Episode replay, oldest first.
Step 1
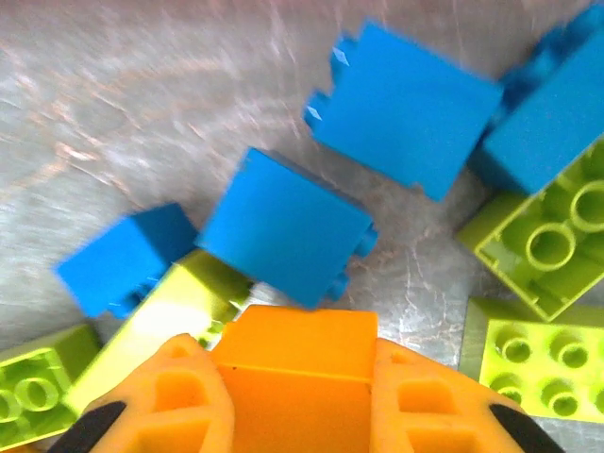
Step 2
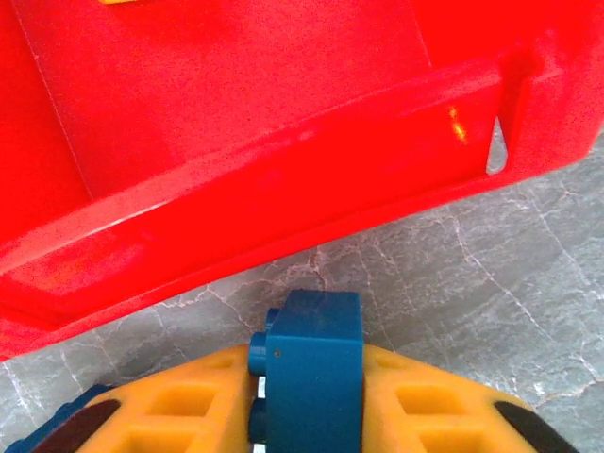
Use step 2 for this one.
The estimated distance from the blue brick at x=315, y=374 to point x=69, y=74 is 10 centimeters.
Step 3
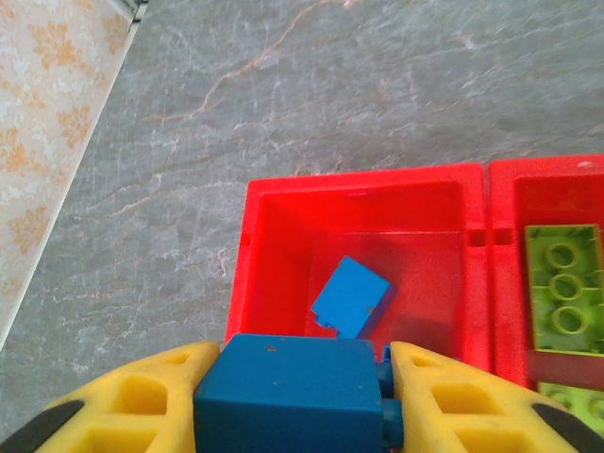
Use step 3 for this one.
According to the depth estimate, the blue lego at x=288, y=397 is 7 centimeters from the camera.
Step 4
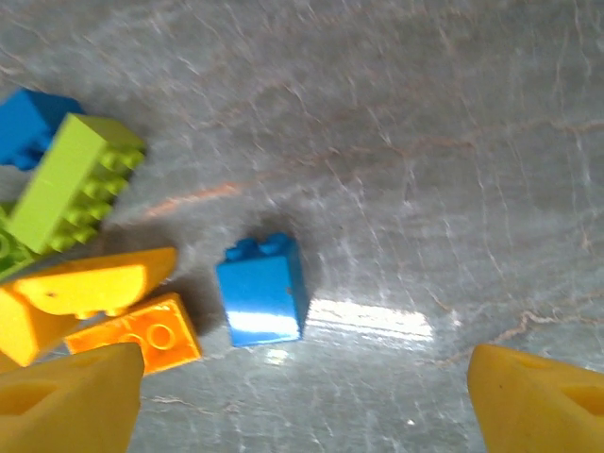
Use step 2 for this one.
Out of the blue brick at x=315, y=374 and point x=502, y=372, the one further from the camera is point x=502, y=372.
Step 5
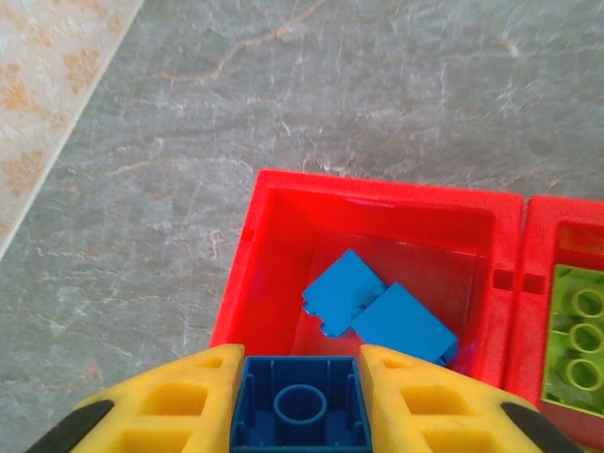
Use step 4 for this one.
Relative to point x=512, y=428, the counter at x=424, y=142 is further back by 9 centimeters.
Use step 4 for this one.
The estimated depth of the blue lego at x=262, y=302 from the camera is 16 centimeters.
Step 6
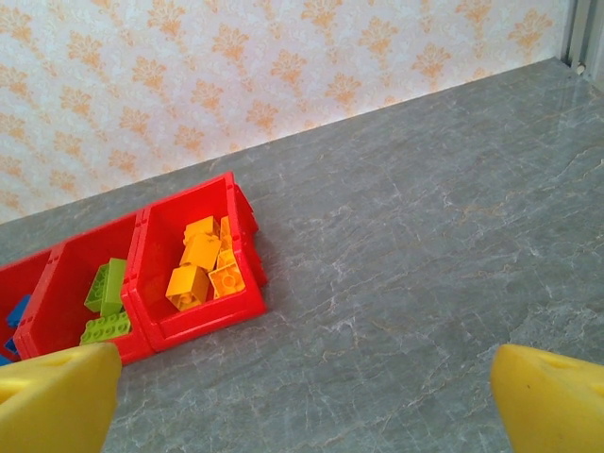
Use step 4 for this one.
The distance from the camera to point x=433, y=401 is 19 centimeters.
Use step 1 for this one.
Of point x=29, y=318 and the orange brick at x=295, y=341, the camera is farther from point x=29, y=318.
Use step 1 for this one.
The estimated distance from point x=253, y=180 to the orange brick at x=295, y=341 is 4 centimeters.
